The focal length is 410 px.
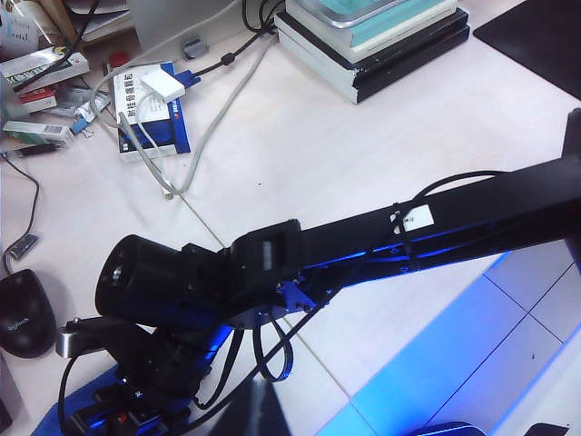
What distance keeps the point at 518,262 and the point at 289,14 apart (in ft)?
3.777

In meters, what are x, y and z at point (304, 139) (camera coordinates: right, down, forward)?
(0.010, -0.125, 0.647)

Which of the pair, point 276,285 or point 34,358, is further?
point 34,358

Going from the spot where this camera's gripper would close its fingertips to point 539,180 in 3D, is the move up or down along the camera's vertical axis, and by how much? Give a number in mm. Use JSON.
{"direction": "up", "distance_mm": 62}

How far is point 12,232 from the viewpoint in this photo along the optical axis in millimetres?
543

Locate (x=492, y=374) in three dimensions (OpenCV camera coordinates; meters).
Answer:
(0.572, 0.459, 1.222)

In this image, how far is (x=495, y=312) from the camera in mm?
1320

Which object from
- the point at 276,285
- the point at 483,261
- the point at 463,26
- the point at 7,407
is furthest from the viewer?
the point at 463,26

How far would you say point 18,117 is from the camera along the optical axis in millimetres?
622

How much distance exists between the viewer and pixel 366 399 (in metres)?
1.178

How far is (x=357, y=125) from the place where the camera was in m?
0.667

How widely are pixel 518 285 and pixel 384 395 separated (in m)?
0.592

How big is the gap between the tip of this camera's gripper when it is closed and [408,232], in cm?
19.7

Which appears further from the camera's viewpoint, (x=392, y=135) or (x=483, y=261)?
(x=392, y=135)

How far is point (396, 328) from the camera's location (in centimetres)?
48.7

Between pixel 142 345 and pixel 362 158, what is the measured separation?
410mm

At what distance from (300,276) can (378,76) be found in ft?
1.647

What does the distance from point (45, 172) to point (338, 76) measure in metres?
0.472

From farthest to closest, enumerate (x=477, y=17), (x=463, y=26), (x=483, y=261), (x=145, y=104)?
1. (x=477, y=17)
2. (x=463, y=26)
3. (x=145, y=104)
4. (x=483, y=261)

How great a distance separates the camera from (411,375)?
1.216m

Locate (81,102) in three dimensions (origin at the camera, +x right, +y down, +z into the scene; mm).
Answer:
(-348, -187, 665)

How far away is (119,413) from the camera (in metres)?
0.327

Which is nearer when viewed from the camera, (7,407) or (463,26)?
(7,407)

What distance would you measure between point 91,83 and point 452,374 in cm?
117.9

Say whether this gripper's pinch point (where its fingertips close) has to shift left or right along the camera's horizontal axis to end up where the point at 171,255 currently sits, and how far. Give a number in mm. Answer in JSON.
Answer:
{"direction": "left", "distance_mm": 84}

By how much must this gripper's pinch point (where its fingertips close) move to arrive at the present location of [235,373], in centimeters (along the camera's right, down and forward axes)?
(-6.0, 13.2, 35.9)

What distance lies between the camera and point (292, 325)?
0.483m
